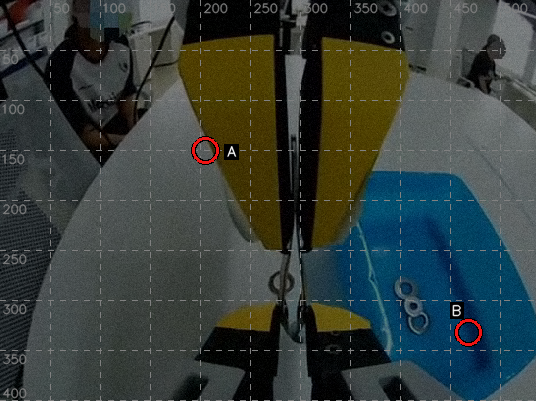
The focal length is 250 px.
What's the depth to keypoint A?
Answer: approximately 281 mm
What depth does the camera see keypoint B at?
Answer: approximately 117 mm
